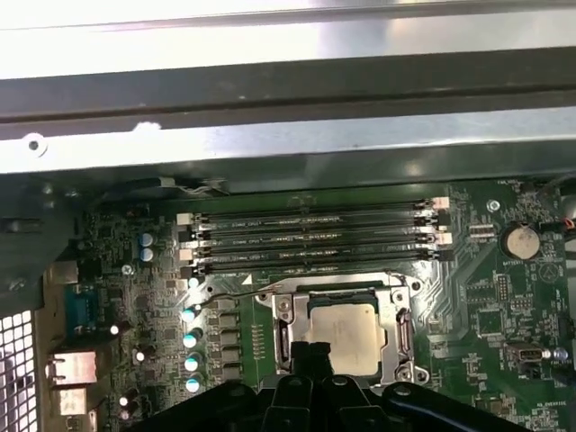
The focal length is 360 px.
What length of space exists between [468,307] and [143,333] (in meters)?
0.200

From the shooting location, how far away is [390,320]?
8.33 inches

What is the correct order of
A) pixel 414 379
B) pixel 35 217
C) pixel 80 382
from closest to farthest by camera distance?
1. pixel 35 217
2. pixel 80 382
3. pixel 414 379

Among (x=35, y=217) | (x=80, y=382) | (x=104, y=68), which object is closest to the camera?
(x=104, y=68)

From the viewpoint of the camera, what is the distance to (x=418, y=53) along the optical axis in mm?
71

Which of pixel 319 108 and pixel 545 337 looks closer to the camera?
pixel 319 108

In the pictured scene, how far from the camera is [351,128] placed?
71 millimetres

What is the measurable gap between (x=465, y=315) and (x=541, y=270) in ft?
0.182

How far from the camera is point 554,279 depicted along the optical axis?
220 mm

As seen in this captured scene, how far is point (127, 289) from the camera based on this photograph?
218 mm

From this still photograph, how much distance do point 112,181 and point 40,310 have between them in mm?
89

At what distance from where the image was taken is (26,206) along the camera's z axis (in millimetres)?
141

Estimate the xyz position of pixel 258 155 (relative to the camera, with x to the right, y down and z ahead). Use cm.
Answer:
(-0.5, -1.3, 7.1)

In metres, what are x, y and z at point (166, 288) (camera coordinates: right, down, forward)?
(-0.073, 0.042, 0.218)

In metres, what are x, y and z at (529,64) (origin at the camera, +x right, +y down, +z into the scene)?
(0.049, -0.031, 0.071)

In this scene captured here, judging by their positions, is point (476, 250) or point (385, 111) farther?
point (476, 250)

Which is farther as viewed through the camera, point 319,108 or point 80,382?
point 80,382

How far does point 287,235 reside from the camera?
21.8cm

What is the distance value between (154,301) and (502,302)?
0.705 feet

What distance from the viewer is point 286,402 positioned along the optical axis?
0.101m

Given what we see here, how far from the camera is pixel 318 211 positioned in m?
0.218

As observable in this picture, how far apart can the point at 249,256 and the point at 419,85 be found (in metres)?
0.162

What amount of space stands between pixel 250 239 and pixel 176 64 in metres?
0.154
